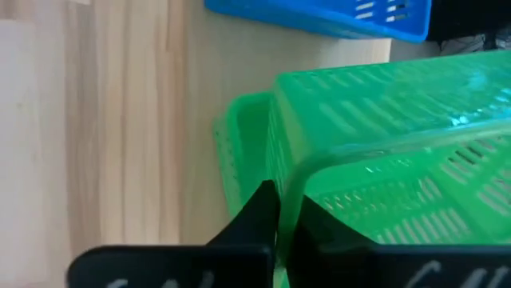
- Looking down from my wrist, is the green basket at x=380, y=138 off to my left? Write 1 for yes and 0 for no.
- 0
